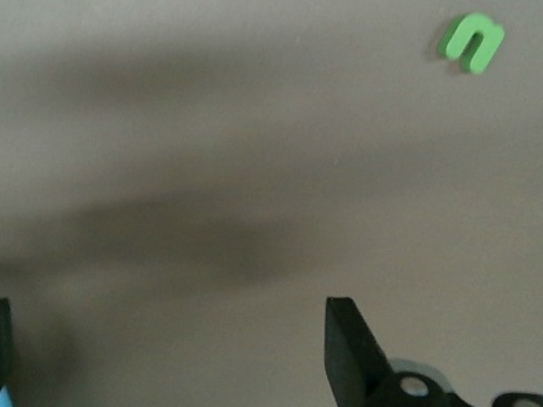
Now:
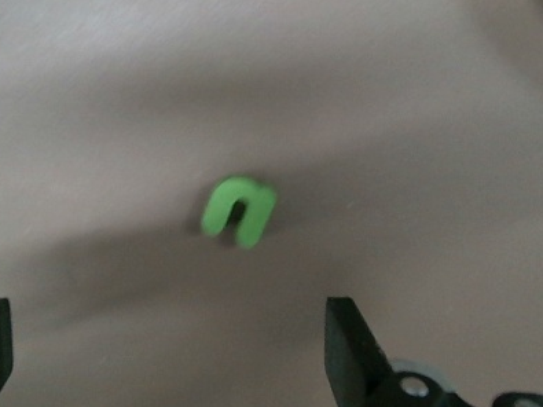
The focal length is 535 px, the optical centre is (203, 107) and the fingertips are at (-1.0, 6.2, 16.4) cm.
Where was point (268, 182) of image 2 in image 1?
[494, 23]
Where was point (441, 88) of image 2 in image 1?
out of view
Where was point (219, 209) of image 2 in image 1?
[460, 38]
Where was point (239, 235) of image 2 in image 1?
[471, 62]
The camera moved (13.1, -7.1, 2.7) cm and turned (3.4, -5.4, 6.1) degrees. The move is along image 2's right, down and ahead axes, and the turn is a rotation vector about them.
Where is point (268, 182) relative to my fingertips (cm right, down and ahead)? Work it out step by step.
In image 1: (494, 23)
Lens distortion: small
Without the rotation = (494, 23) rotated by (-3.4, 5.4, -6.1) degrees = (550, 17)
Shift in x = 550 - 268 = 282 px
Pixels from centre = 550 - 203 = 347 px
Depth = (focal length * move right - pixels from centre * move ahead) / shift = (535 * 13.1 - 347 * 2.7) / 282 = (7008.5 - 936.9) / 282 = 6071.6 / 282 = 21.5 cm
Right of the camera = (x - centre x) * depth / focal length = (268 - 203) * 21.5 / 535 = 2.6 cm
Down from the camera = (y - centre y) * depth / focal length = (182 - 107) * 21.5 / 535 = 3.0 cm
From the fingertips = (right, down, depth) - fingertips = (2.6, 3.0, 21.5) - (-1.0, 6.2, 16.4) = (3.6, -3.2, 5.1) cm
Between the fingers? no
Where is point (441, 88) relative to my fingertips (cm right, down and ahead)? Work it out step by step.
In image 1: out of view, so can't triangulate
Depth ≈ 20.7 cm
Right of the camera = (x - centre x) * depth / focal length = (441 - 203) * 20.7 / 535 = 9.2 cm
Down from the camera = (y - centre y) * depth / focal length = (88 - 107) * 20.7 / 535 = -0.7 cm
From the fingertips = (right, down, depth) - fingertips = (9.2, -0.7, 20.7) - (-1.0, 6.2, 16.4) = (10.2, -6.9, 4.3) cm
Between the fingers? no
